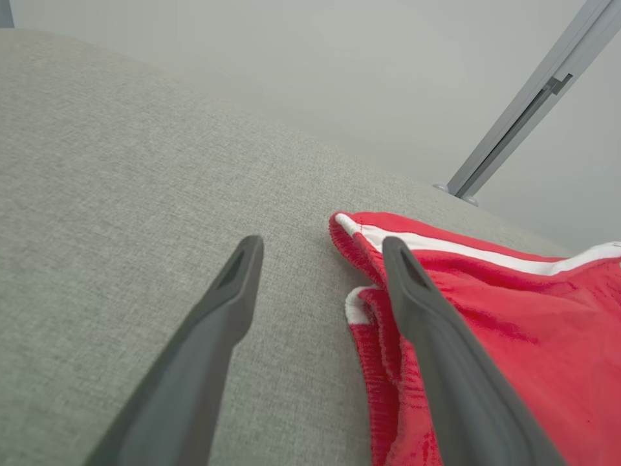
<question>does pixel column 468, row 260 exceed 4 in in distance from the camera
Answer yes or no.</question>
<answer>yes</answer>
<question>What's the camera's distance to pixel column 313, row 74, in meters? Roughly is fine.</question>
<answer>0.56 m</answer>
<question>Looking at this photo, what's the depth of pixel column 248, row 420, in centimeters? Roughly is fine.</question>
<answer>13 cm</answer>
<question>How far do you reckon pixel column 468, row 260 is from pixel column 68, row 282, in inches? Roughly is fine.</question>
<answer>8 in</answer>
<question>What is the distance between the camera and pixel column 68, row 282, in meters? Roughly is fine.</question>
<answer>0.14 m</answer>
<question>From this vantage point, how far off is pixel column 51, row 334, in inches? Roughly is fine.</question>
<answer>5 in</answer>
